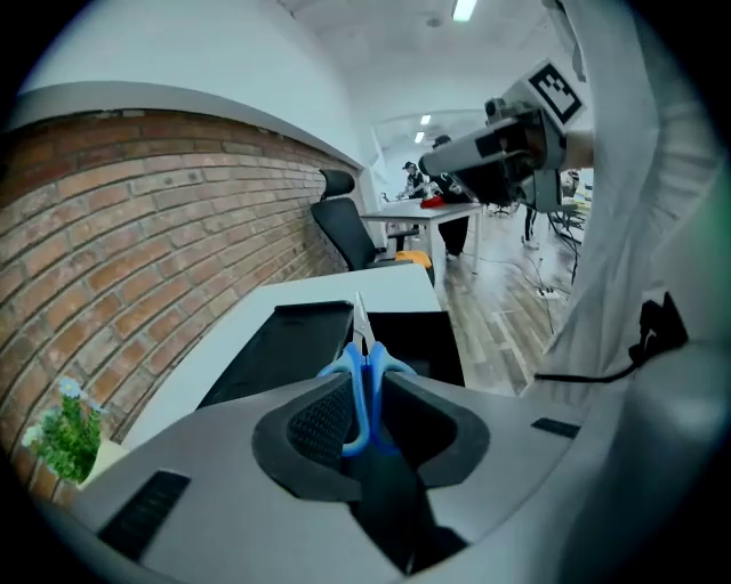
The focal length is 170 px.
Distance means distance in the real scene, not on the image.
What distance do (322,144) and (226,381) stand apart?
158.4 centimetres

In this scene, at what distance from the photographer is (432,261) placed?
1.303 meters

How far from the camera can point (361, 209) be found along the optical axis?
8.533 feet

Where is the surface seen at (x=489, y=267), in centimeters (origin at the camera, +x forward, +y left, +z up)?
(174.8, -139.2, 24.6)

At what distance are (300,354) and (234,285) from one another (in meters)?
0.547

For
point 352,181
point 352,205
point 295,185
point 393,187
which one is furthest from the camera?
point 393,187

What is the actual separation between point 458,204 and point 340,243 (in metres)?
1.389

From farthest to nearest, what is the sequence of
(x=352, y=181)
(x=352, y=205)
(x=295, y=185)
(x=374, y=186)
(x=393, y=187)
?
(x=393, y=187)
(x=374, y=186)
(x=352, y=205)
(x=352, y=181)
(x=295, y=185)

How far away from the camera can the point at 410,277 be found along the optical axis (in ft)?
1.423

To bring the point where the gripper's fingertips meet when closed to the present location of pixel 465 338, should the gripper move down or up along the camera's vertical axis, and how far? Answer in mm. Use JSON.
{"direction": "down", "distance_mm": 282}

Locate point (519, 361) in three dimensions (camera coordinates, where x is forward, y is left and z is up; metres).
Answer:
(0.792, -0.898, -0.434)

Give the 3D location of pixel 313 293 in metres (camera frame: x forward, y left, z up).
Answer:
(0.483, 0.160, -0.014)

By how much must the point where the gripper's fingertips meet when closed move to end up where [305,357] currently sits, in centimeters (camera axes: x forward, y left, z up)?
(6.7, 7.8, -2.3)

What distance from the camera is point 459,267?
187.3cm

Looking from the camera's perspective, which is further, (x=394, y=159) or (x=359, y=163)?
(x=394, y=159)

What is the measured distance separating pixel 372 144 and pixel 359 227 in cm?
219.9

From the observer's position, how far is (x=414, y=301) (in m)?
0.351

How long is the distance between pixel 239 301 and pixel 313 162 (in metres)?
1.235

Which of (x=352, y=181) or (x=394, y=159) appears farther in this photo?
(x=394, y=159)

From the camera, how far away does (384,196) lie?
4545mm

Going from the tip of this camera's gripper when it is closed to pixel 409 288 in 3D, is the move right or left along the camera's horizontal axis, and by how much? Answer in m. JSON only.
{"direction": "right", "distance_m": 0.087}

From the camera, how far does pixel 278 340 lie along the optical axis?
0.208 metres

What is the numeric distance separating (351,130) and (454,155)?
2731 millimetres

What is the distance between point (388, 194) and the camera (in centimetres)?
449.0

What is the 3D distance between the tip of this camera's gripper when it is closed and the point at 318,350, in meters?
0.098

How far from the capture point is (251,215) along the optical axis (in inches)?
24.36

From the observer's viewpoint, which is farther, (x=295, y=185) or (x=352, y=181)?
(x=352, y=181)
